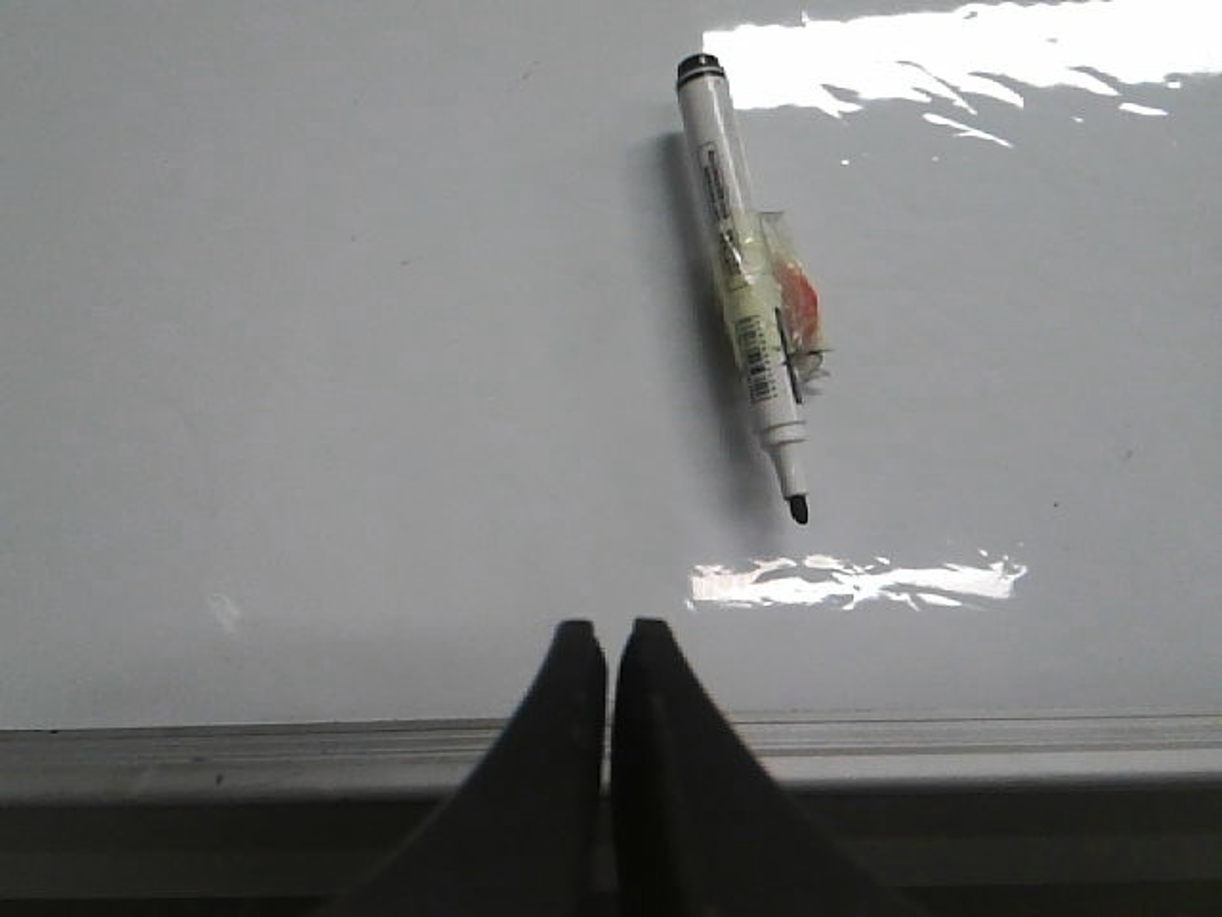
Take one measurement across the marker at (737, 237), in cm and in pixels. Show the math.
Real span ≈ 13.6 cm
Opposite edges: (698, 54), (798, 521)
Apparent span = √((798 - 698)² + (521 - 54)²) = 478 px
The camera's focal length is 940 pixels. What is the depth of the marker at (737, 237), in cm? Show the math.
Distance = focal length · real span / apparent span = 940 · 13.6 / 478 = 26.7 cm
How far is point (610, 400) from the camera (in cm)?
28.5
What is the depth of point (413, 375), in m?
0.286
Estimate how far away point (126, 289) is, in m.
0.292
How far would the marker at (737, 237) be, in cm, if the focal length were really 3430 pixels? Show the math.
Distance = focal length · real span / apparent span = 3430 · 13.6 / 478 = 97.6 cm
